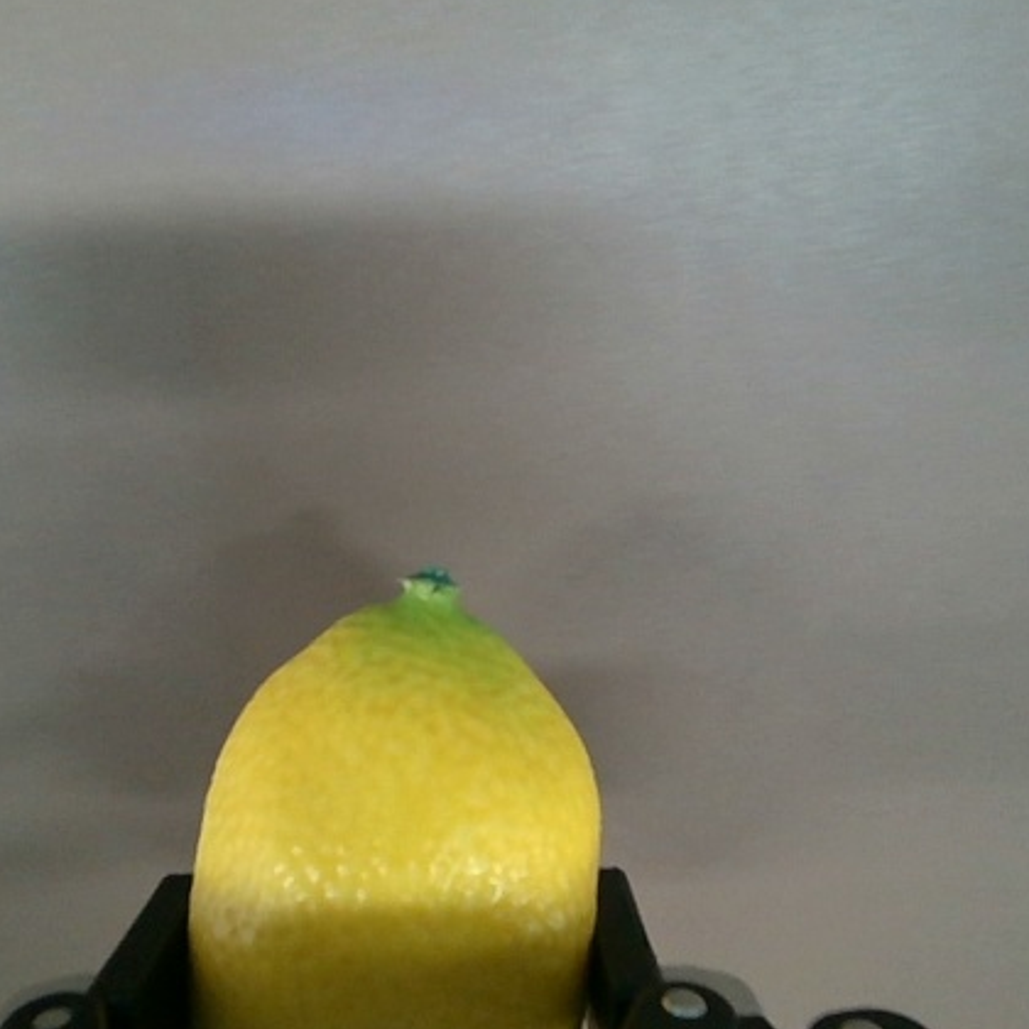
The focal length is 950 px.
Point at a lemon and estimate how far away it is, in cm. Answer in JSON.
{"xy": [393, 902], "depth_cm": 11.6}
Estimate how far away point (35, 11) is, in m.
0.158
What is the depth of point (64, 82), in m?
0.161
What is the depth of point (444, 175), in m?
0.165
